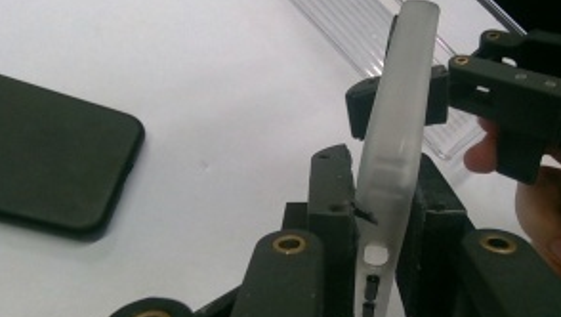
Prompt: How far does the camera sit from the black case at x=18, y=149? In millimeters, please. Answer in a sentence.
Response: Measured from the camera, the black case at x=18, y=149 is 225 mm away.

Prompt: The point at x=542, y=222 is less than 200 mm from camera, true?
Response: Yep

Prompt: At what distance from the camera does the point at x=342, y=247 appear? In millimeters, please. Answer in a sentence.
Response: In this image, the depth of the point at x=342, y=247 is roughly 79 mm.

